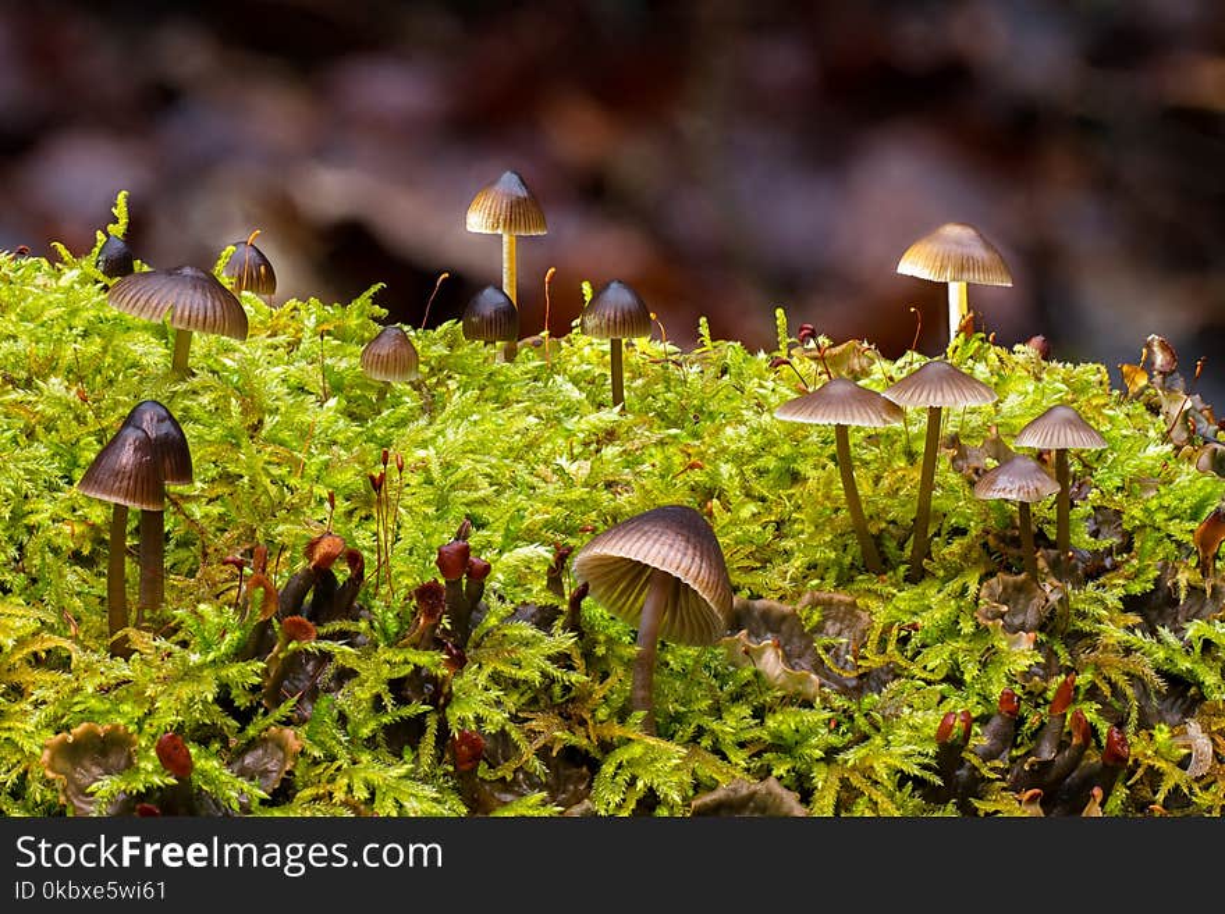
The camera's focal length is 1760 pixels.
The mushroom stem at pixel [925, 495] is at a depth of 21 cm.
The length of the small mushroom at pixel [124, 490] is about 2 cm.
The longest side of the mushroom at pixel [659, 586] is approximately 2 cm.
The physical length of the mushroom stem at pixel [925, 495] comes to roughly 2 cm.
